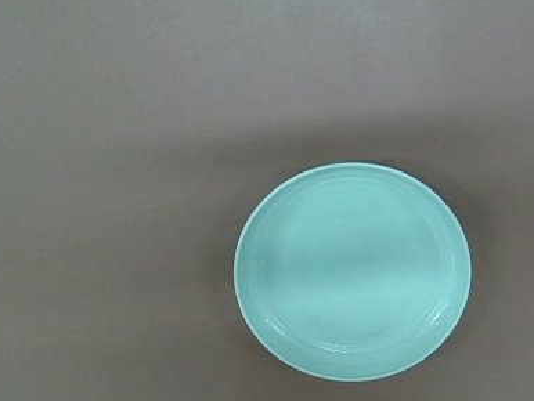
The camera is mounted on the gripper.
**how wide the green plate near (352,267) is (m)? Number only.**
0.196

